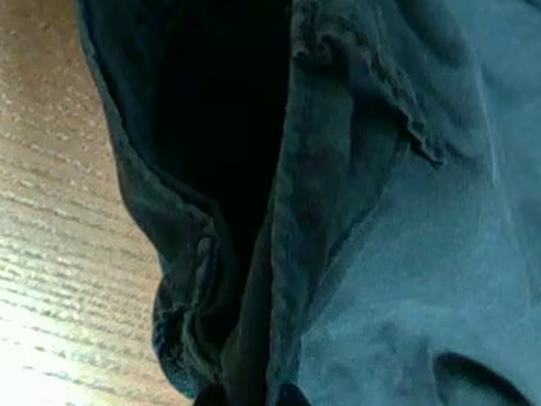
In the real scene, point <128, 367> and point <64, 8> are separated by 11 cm, point to point.
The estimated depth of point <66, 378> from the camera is 18 cm.
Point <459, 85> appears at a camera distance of 19 cm.
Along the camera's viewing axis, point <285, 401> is 9 cm out.
